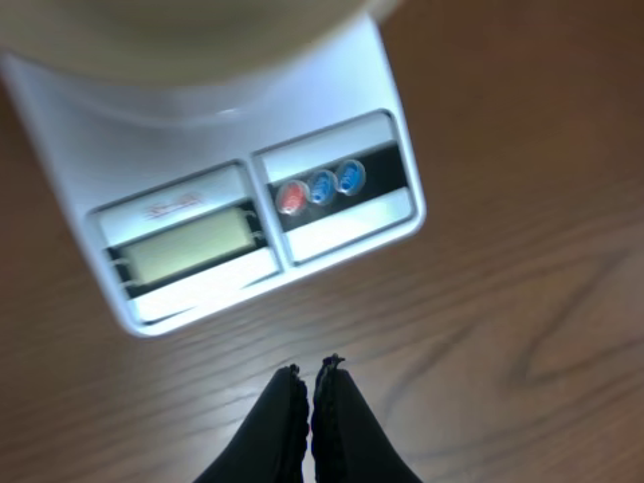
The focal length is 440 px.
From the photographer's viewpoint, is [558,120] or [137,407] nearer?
[137,407]

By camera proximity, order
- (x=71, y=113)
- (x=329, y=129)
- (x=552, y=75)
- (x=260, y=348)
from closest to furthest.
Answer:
(x=71, y=113), (x=329, y=129), (x=260, y=348), (x=552, y=75)

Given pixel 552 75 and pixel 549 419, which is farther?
pixel 549 419

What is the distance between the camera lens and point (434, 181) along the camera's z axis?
0.23 metres

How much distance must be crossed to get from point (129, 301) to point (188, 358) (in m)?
0.04

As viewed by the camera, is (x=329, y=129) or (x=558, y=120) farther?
(x=558, y=120)

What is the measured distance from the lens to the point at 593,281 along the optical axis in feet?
0.88

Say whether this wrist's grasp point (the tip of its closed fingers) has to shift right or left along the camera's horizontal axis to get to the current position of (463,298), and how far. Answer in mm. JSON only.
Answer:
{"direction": "right", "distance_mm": 82}

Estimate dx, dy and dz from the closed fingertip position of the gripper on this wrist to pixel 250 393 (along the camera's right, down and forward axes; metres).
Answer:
(-0.034, 0.043, 0.125)

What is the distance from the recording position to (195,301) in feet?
0.64

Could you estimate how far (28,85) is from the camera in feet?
0.54

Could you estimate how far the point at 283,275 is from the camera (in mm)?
204

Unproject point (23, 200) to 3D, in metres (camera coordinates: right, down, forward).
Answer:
(-0.131, -0.018, 0.188)

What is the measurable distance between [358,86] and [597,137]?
159 mm

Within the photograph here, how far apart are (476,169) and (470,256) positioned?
0.158ft

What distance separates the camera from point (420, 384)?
24.4cm

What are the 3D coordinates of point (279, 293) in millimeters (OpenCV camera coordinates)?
(-21, 26, 219)

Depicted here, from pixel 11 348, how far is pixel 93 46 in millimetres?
145

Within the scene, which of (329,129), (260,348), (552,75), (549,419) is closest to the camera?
(329,129)

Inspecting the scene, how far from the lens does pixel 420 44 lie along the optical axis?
0.23m

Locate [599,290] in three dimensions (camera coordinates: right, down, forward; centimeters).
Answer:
(17.0, 3.0, 26.8)

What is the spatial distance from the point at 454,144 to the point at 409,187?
4.5cm

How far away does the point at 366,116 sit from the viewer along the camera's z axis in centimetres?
19.9

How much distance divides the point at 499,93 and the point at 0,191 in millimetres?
250

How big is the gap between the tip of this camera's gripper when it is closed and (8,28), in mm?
110

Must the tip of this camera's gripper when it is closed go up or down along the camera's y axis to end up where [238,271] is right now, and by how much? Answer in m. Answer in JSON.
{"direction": "up", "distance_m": 0.020}

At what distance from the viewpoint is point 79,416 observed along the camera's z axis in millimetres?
201
